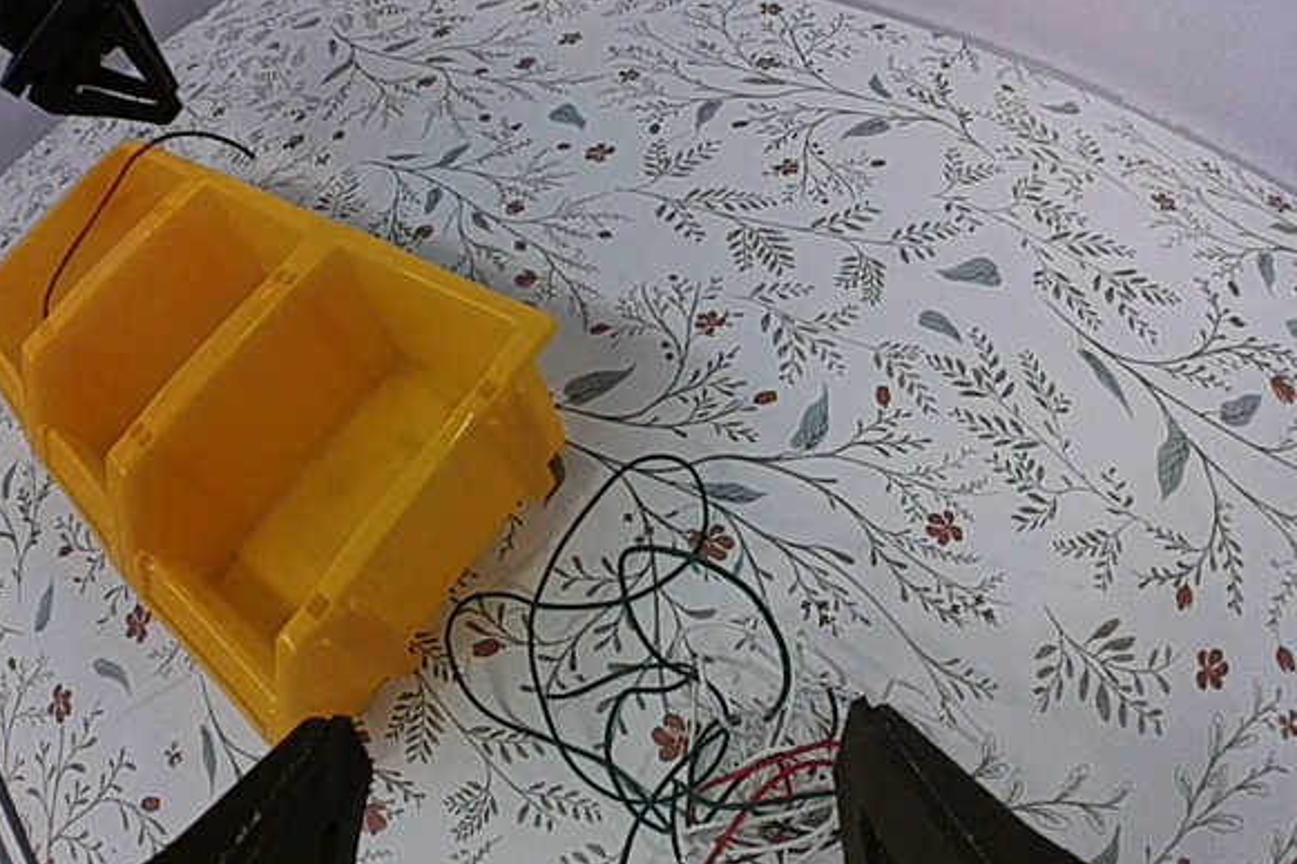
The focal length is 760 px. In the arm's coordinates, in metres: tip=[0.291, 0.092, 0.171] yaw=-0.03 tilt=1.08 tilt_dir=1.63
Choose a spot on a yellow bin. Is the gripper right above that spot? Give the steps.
Yellow bin: at (293, 420)
Where the gripper would land: (677, 808)
Gap right in the image ≈ -0.156 m
Gap up in the image ≈ 0.159 m
Image right, in the arm's axes = (cos(yaw), sin(yaw)) = (cos(-0.03), sin(-0.03)) = (1.000, -0.030)
Image up, in the arm's axes = (-sin(yaw), cos(yaw)) = (0.030, 1.000)
Move = gap right * image right + gap up * image up = -0.156 * (1.000, -0.030) + 0.159 * (0.030, 1.000) = (-0.151, 0.164) m
New position = tip + move = (0.291, 0.092) + (-0.151, 0.164) = (0.140, 0.256) m
Length of the move = sqrt((-0.151)^2 + 0.164^2) = 0.223 m
Lined up (within 0.02 m)? 0.223 >= 0.02, so no
